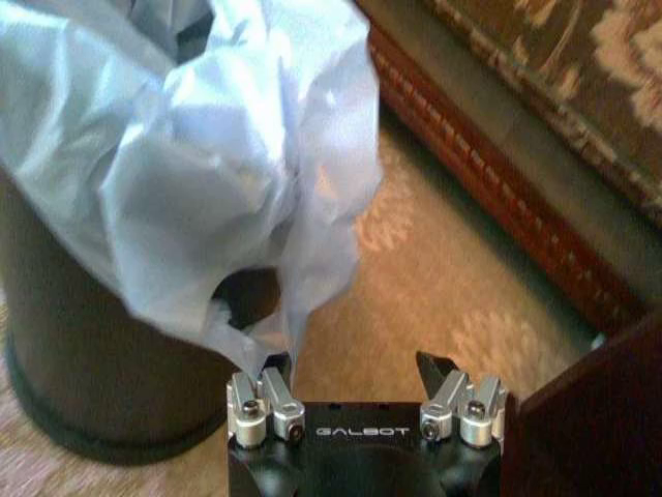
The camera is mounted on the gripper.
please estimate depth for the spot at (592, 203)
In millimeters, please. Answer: around 623 mm
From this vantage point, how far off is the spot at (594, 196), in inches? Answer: around 24 in
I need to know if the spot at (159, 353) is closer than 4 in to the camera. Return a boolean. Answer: false
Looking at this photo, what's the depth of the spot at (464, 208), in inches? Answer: around 33 in
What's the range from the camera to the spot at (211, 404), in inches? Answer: around 12 in
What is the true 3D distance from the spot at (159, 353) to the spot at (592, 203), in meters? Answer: around 0.73 m
